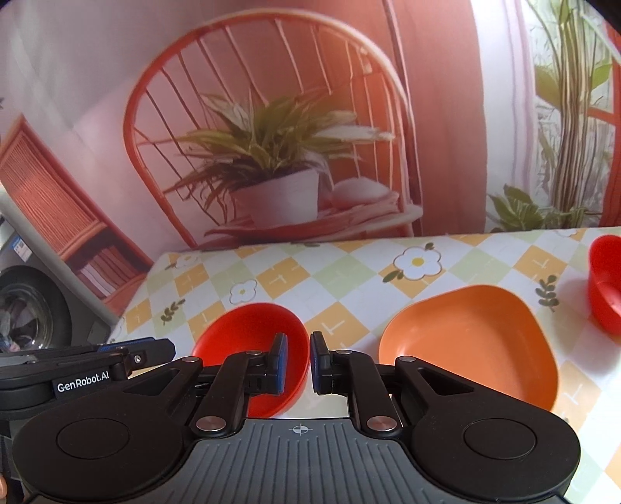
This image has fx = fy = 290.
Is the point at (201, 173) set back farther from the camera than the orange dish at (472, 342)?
Yep.

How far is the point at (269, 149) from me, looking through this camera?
Approximately 38.3 cm.

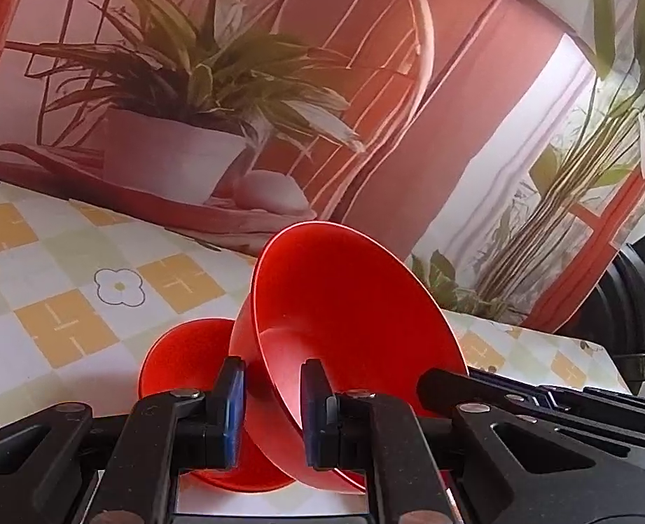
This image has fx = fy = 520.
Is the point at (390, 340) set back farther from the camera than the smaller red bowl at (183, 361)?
Nope.

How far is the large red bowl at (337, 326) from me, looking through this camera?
Approximately 22.8 cm.

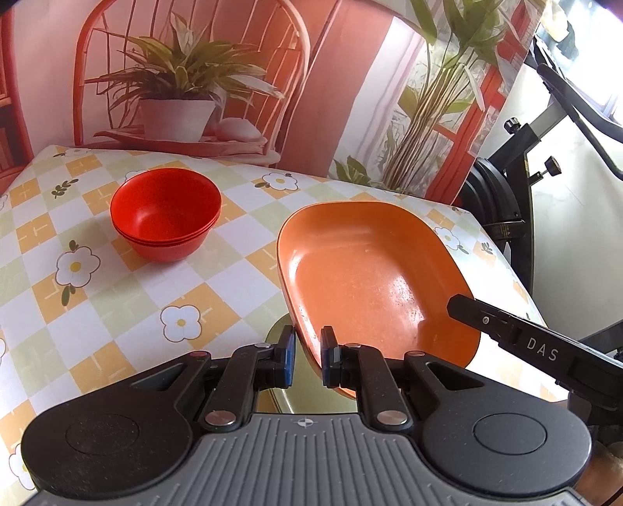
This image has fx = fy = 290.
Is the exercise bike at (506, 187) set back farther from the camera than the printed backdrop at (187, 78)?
Yep.

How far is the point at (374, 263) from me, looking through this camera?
Approximately 22.5 cm.

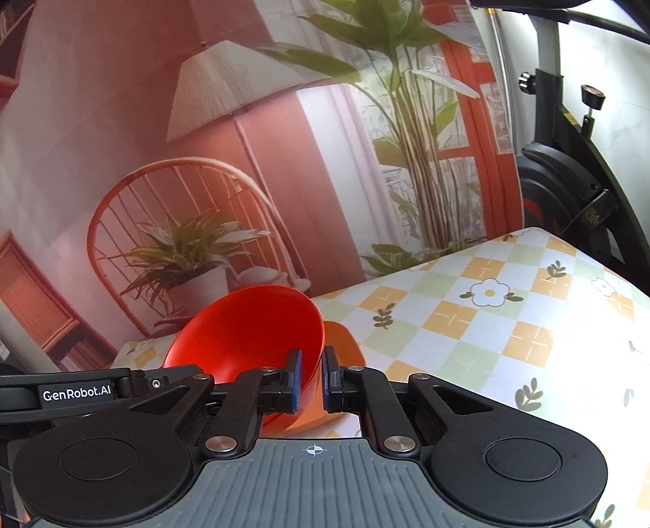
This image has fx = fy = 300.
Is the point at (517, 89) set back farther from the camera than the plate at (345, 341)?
Yep.

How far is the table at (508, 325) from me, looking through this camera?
Approximately 30.8 cm.

